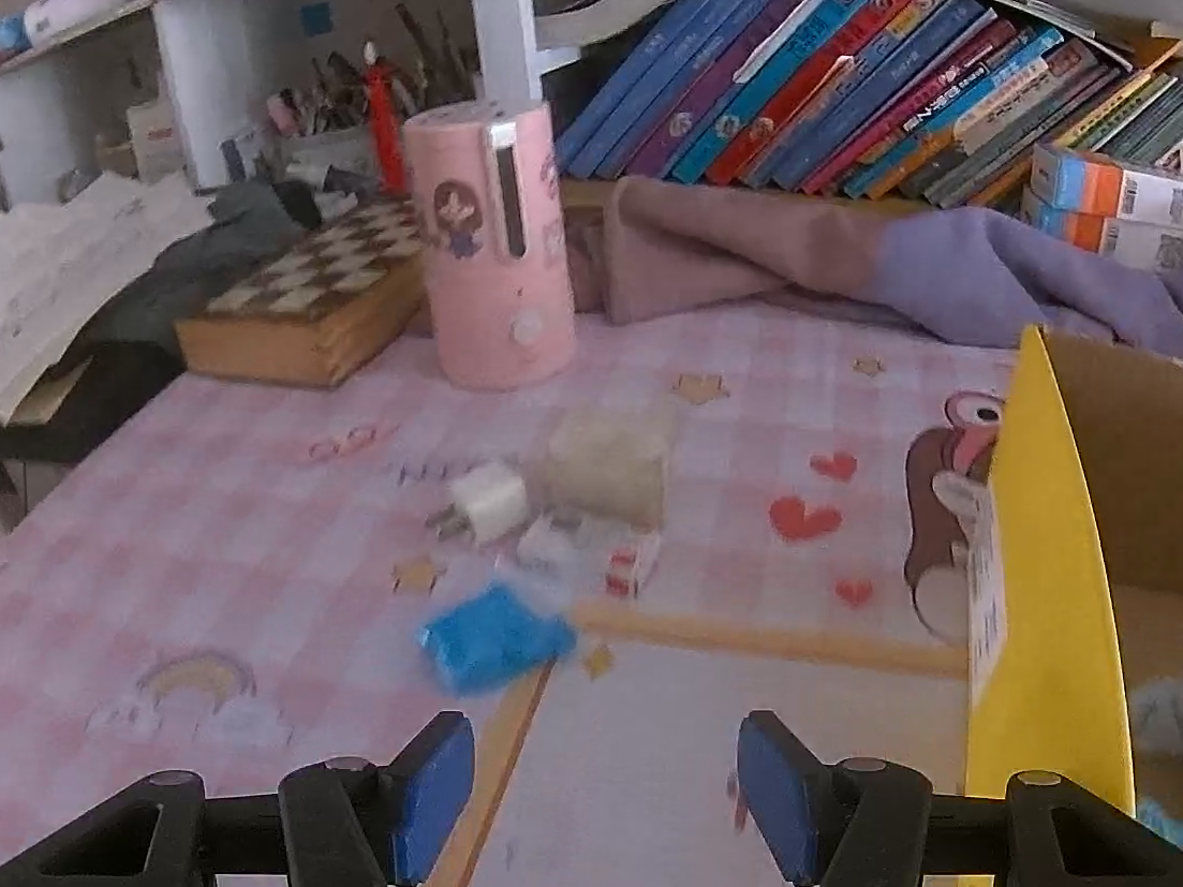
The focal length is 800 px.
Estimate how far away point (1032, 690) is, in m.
0.200
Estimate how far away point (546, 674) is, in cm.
31.4
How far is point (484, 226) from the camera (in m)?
0.410
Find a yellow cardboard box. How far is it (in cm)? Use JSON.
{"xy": [1172, 523], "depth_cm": 28.8}
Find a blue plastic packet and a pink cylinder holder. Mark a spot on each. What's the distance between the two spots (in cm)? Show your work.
Blue plastic packet: at (481, 645), depth ~ 30.5 cm
Pink cylinder holder: at (481, 165), depth ~ 38.6 cm
Gap in the image plane ~ 23.8 cm
Depth gap = 38.6 - 30.5 = 8.1 cm
Total distance = sqrt(gap in the image plane**2 + depth gap**2) = sqrt(23.8**2 + 8.1**2) = 25.1 cm
